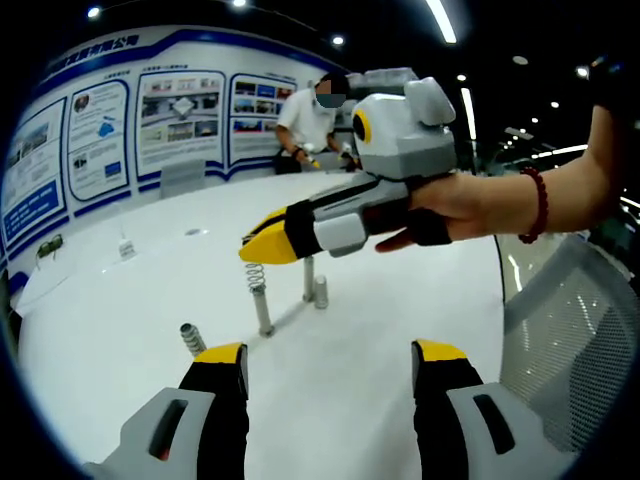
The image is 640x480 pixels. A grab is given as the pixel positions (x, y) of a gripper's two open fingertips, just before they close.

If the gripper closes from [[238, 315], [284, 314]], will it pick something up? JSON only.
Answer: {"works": true}

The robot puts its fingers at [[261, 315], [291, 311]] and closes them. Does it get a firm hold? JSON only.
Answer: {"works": false, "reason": "finger_hits_object"}

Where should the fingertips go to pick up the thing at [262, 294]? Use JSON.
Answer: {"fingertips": [[244, 313], [279, 308]]}

